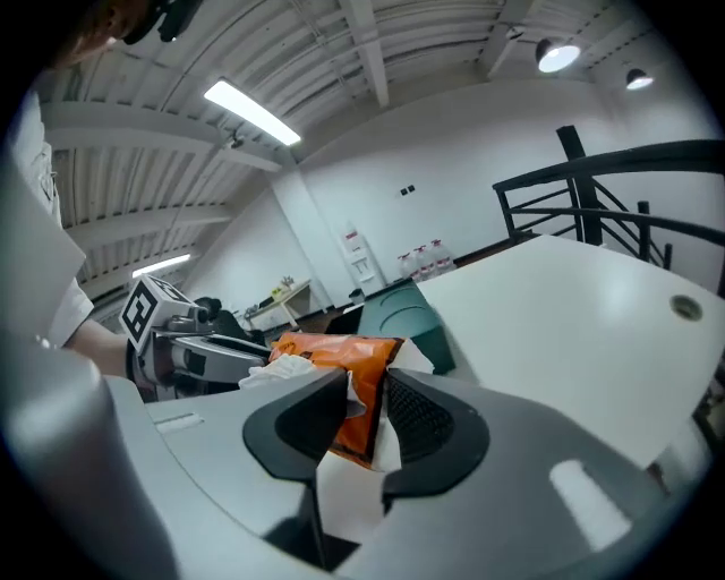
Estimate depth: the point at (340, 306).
289.6 cm
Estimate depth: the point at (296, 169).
224.6 cm
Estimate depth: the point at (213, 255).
318.3 cm
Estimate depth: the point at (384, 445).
19.1 cm
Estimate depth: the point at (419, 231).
231.5 cm
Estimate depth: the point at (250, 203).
265.4 cm
